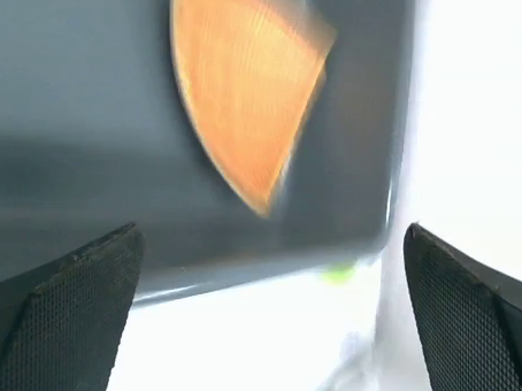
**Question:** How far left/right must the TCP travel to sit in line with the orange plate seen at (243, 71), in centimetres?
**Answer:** 4.7 centimetres to the left

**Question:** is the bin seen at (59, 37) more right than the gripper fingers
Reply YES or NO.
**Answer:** NO

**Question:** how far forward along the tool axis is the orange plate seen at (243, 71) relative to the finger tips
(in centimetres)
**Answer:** 32.7 centimetres

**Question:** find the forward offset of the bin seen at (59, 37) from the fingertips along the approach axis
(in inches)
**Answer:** 9.0 inches

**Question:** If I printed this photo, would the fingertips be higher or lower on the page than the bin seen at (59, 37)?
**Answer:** lower

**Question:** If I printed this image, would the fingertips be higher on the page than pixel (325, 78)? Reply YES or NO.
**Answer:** NO

